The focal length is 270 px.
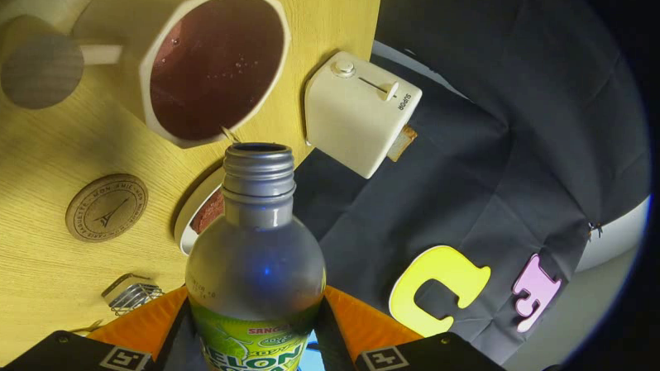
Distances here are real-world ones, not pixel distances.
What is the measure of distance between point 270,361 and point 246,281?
0.199 feet

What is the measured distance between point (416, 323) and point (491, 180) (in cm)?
59.5

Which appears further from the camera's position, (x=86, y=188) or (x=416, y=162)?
(x=416, y=162)

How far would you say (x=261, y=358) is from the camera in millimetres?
101

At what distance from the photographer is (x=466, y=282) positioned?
74.3 centimetres

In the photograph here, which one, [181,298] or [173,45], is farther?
[173,45]

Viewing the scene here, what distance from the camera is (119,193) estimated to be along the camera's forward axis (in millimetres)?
199

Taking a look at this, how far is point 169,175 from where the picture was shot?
0.26 metres

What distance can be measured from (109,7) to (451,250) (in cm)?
90.3

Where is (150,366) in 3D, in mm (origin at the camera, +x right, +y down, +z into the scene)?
(-52, 70, 54)

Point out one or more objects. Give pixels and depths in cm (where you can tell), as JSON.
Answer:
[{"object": "small dish", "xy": [201, 210]}, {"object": "bottle", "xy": [255, 272], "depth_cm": 9.1}, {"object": "coaster", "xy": [107, 208], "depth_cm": 19.1}, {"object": "cup", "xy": [211, 65], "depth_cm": 14.4}]

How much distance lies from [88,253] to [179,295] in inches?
7.82

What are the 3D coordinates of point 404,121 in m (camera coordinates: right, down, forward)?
(0.120, -0.111, 0.401)

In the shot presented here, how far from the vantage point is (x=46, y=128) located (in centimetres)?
10.1

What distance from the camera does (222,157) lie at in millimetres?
328

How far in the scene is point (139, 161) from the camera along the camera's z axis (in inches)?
8.07

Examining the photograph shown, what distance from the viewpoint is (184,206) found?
303 mm

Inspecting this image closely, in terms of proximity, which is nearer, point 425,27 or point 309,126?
point 309,126
